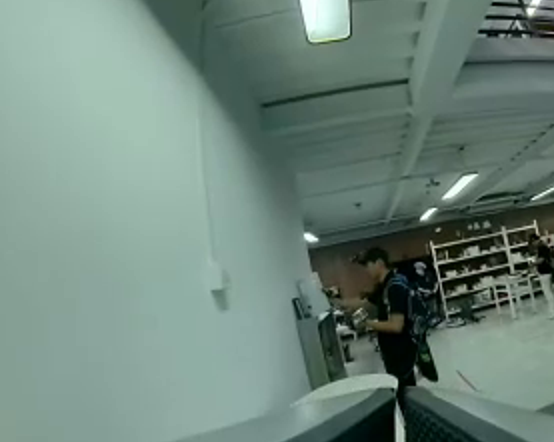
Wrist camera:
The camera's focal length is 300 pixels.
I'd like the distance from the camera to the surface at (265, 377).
52.0 inches or so.

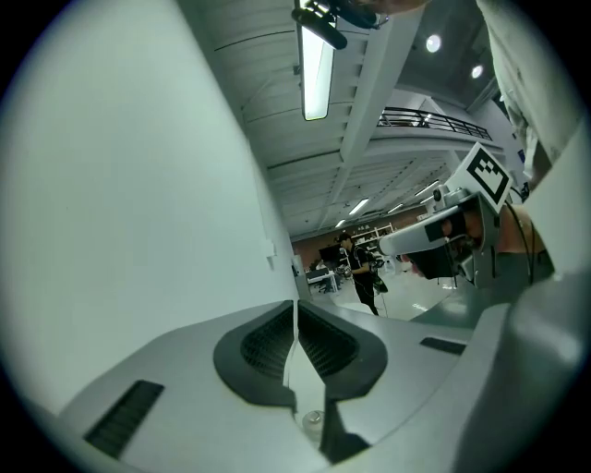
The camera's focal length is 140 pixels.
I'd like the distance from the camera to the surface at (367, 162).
78.1 inches or so.

